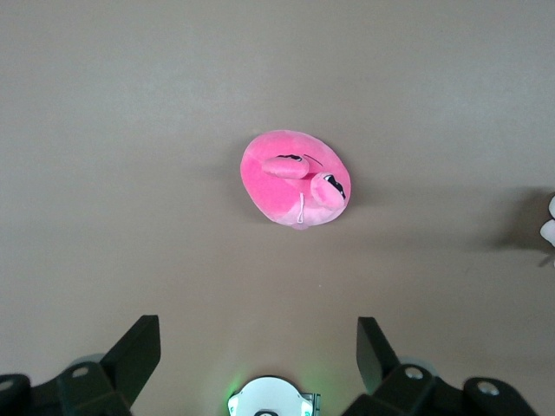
[request] the depth at pixel <136, 48>?
[reply] About 57.8 cm.
[request] How far is pixel <191, 380> from me, looking through this camera?
[reply] Maybe 72.0 cm.
[request] Of pixel <313, 147> and pixel <135, 342>, is the latter farther from the camera? Yes or no?
[reply] No
